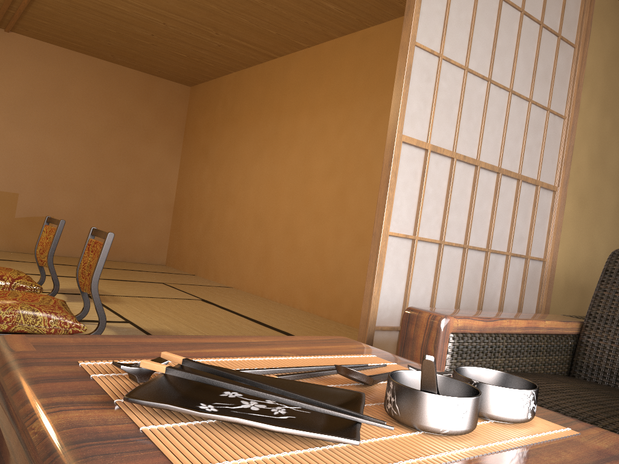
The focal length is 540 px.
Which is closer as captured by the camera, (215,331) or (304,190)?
(215,331)

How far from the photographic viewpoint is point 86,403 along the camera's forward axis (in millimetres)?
419

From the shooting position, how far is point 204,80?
274 inches

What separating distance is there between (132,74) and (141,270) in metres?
2.62

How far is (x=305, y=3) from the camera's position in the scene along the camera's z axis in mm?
4267

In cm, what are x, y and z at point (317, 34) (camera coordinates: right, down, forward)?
(7, -189, 487)

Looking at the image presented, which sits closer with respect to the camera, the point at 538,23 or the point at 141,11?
the point at 538,23

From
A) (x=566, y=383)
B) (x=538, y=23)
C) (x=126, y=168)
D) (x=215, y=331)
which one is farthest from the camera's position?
(x=126, y=168)

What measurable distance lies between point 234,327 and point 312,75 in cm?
274

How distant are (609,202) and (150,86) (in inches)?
237

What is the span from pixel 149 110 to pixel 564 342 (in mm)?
6606

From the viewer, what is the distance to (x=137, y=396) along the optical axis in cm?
41

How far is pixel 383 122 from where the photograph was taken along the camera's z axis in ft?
14.1

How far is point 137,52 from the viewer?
20.3ft

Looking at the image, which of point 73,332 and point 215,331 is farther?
point 215,331

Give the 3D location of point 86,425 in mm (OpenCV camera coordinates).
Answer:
(-157, 129, 378)

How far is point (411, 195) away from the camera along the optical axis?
324 cm

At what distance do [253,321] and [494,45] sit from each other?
259 centimetres

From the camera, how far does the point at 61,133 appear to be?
21.3 ft

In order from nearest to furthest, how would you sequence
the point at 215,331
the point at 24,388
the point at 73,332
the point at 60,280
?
1. the point at 24,388
2. the point at 73,332
3. the point at 215,331
4. the point at 60,280

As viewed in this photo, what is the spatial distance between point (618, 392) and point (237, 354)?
102 cm

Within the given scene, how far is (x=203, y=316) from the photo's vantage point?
12.5 feet

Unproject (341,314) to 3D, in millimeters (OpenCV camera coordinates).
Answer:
(262, 593, 4430)
